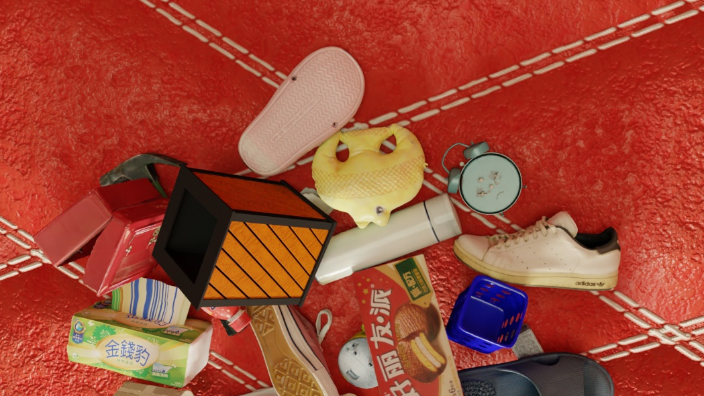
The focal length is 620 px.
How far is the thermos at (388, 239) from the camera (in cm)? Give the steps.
Opposite edges: (316, 271), (458, 217)
Real size across the line of sight ~ 22.6 cm
Size in the image = sqrt((458 - 316)**2 + (271 - 217)**2) = 152 px
Distance from the camera = focal length * real size / size in the image = 620 * 22.6 / 152 = 92.2 cm
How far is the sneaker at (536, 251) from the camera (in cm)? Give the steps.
Opposite edges: (454, 242), (620, 254)
Real size across the line of sight ~ 23.9 cm
Size in the image = sqrt((620 - 454)**2 + (254 - 242)**2) = 166 px
Distance from the camera = focal length * real size / size in the image = 620 * 23.9 / 166 = 89.3 cm
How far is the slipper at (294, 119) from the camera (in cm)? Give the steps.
Opposite edges: (248, 168), (356, 60)
Real size across the line of sight ~ 22.1 cm
Size in the image = sqrt((356 - 248)**2 + (168 - 60)**2) = 153 px
Distance from the camera = focal length * real size / size in the image = 620 * 22.1 / 153 = 89.6 cm
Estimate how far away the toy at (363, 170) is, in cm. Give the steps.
Opposite edges: (312, 176), (423, 176)
Real size across the line of sight ~ 16.2 cm
Size in the image = 423 - 312 = 111 px
Distance from the camera = focal length * real size / size in the image = 620 * 16.2 / 111 = 90.5 cm
